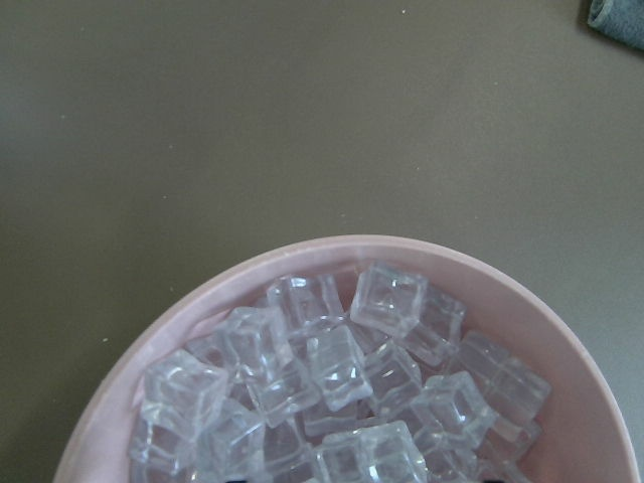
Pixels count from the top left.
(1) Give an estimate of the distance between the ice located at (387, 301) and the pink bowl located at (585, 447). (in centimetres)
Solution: 9.6 centimetres.
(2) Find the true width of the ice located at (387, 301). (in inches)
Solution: 1.1 inches.
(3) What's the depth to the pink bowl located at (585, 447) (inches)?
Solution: 7.2 inches.
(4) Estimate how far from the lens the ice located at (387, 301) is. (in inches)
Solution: 7.4 inches.
